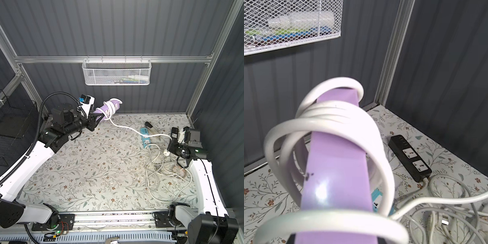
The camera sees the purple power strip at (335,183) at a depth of 0.088 meters.
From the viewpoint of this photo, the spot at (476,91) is 0.674 meters away.
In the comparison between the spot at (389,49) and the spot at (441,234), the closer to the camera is the spot at (441,234).
